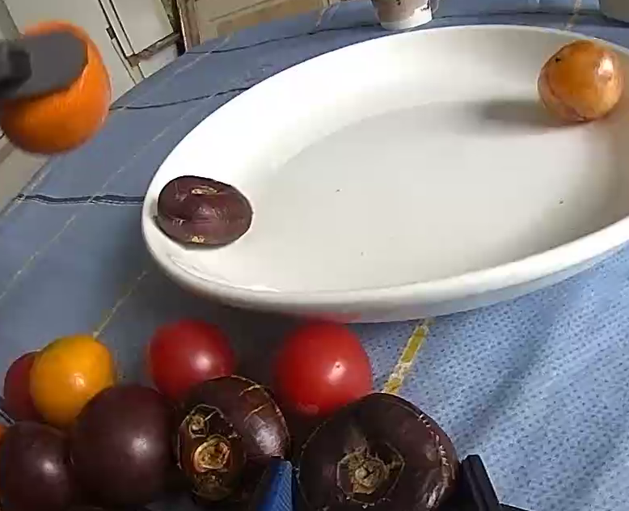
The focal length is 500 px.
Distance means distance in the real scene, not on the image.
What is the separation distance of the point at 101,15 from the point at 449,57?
4.719 ft

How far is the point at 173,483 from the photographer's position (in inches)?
5.32

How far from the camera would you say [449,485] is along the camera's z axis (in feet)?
0.324

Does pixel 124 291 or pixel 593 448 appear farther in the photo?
pixel 124 291

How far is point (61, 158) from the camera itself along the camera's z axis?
511mm

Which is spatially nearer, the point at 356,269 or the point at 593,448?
the point at 593,448

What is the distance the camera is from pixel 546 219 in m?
0.171

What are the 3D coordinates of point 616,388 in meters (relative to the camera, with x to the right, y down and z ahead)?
(0.086, 0.035, 0.120)

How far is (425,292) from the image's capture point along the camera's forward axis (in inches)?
4.72

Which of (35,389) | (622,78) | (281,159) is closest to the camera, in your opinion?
(35,389)

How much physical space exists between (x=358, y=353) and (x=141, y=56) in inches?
64.04

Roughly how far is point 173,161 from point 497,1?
15.43 inches

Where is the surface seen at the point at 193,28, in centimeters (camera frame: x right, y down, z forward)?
(-41.1, -76.0, 150.4)

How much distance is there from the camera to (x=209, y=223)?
20.2cm

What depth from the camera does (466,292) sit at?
118 mm

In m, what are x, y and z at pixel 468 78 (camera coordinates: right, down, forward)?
(0.090, -0.112, 0.283)

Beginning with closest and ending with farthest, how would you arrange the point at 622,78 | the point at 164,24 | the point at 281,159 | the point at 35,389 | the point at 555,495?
the point at 555,495
the point at 35,389
the point at 622,78
the point at 281,159
the point at 164,24

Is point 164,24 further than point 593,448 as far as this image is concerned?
Yes

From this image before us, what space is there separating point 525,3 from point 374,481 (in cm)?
49.1

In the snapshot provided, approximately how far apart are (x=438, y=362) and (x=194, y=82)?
0.496 meters

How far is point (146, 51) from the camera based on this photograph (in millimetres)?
1497

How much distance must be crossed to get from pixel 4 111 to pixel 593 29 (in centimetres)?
41.2

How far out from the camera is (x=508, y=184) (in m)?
0.195
